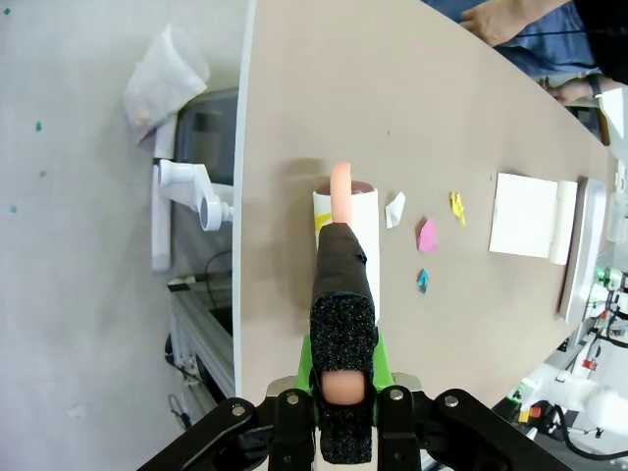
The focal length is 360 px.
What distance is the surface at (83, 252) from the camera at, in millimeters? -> Approximately 869 millimeters.
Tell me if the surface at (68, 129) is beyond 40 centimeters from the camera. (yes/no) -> yes
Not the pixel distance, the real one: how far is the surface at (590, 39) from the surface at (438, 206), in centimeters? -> That's roughly 50.2 centimeters.
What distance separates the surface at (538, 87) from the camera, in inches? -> Somewhere near 18.1 inches.
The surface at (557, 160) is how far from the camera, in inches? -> That's 21.6 inches.
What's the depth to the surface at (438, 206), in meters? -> Looks like 0.347 meters.
